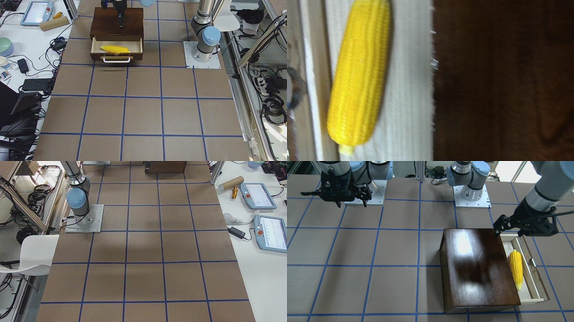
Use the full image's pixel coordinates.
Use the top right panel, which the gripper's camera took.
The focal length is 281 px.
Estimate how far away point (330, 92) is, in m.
0.282
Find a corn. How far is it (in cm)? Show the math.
Pixel: (359, 63)
Edges: (338, 57), (387, 66)
Size in pixels = √((387 − 338)² + (66 − 57)²) = 50 px
True size ≈ 4.8 cm
Distance = focal length × true size / size in pixels = 281 × 4.8 / 50 = 27.0 cm
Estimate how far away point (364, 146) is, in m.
0.308
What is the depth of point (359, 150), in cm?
30.9
